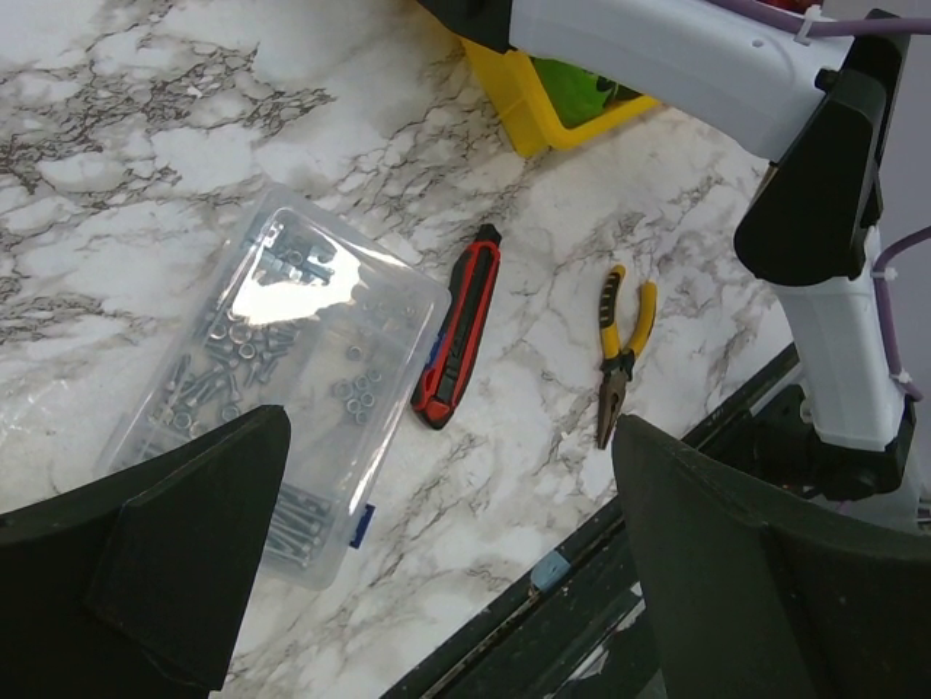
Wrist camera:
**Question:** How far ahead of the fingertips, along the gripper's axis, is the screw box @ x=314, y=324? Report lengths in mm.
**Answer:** It's 171 millimeters.

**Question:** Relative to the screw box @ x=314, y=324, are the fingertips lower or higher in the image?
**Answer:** The fingertips are lower in the image.

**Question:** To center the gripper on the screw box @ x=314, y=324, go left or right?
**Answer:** Left.

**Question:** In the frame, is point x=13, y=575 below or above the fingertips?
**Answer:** In the frame, point x=13, y=575 is below the fingertips.

